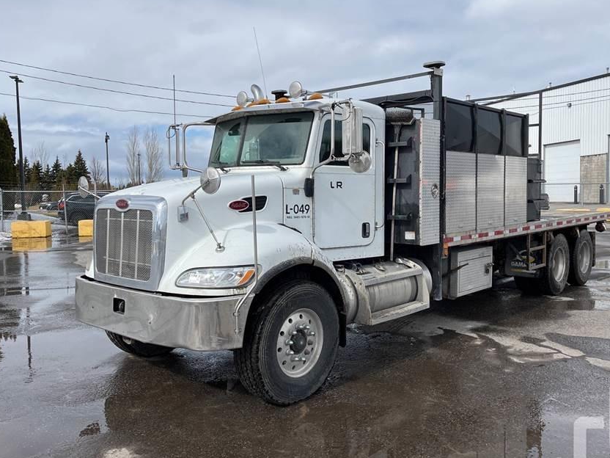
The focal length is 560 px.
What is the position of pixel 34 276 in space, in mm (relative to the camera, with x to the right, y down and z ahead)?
(-5712, 1000, 12013)

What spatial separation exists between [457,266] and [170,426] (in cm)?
429

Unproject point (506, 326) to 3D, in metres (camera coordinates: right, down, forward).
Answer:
(2.69, 1.30, 7.38)

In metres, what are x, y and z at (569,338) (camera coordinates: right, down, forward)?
(3.22, 1.34, 6.72)

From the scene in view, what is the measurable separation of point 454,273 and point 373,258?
1420 mm

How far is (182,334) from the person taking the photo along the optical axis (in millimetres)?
4314

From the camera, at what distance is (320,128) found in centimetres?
552

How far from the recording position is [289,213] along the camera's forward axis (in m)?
5.25

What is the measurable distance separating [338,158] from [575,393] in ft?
9.93

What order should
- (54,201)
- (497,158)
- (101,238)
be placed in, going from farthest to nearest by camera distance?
(54,201) > (497,158) > (101,238)

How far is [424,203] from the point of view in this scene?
6411 millimetres

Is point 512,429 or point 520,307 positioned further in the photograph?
point 520,307

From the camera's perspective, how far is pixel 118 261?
195 inches

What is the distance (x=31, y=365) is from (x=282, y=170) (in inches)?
133

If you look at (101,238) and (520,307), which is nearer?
(101,238)

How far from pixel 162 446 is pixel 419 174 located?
3933 millimetres

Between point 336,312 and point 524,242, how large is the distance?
4.89m

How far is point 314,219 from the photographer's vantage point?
5.49 meters

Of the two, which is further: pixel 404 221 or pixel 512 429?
pixel 404 221

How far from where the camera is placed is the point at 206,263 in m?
4.51

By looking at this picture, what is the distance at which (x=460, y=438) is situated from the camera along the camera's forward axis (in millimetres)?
4108

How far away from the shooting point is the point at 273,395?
15.2 feet

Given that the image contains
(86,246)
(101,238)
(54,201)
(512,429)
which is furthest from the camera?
(54,201)
